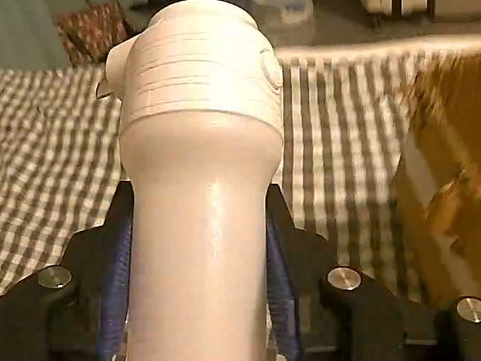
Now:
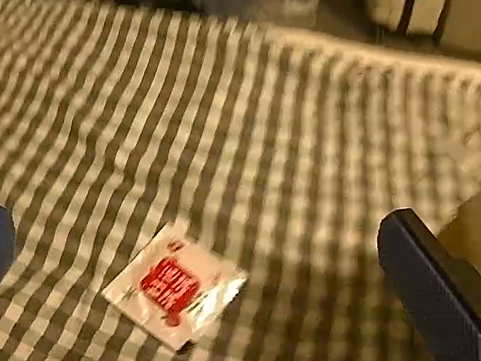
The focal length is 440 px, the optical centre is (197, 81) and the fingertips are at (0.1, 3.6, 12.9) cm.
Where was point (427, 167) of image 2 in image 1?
[395, 130]
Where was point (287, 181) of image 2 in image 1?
[287, 165]
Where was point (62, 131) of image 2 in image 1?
[114, 167]
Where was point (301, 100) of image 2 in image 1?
[288, 103]
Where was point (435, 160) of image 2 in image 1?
[400, 124]
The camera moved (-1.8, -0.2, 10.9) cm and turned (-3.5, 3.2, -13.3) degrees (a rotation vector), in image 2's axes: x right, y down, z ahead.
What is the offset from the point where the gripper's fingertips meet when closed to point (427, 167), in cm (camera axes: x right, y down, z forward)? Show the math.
Same point in image 1: (395, 130)
Lens distortion: too large to triangulate
Estimated depth ~ 29.6 cm
Right of the camera ~ 17.4 cm
Down from the camera ~ 6.5 cm
Offset = (right, down, depth) - fingertips = (17.4, 6.5, 29.6) - (0.1, 3.6, 12.9) = (17.3, 2.9, 16.7) cm
Between the fingers? no
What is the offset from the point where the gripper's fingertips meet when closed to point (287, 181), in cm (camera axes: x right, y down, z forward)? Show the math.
Same point in image 1: (287, 165)
Lens distortion: small
Corrected for the turn = (287, 165) rotated by (3.5, -3.2, 13.3) degrees = (243, 152)
Disparity in x = 243 - 287 = -44 px
Pixels from centre = 243 - 197 = 46 px
Depth = (focal length * move right - pixels from centre * move ahead) / disparity = (440 * (-1.8) - 46 * 10.9) / (-44) = (-792 - 501.4) / (-44) = -1293.4 / (-44) = 29.4 cm
Right of the camera ~ 6.2 cm
Down from the camera ~ 6.8 cm
Offset = (right, down, depth) - fingertips = (6.2, 6.8, 29.4) - (0.1, 3.6, 12.9) = (6.1, 3.2, 16.5) cm
Between the fingers? no
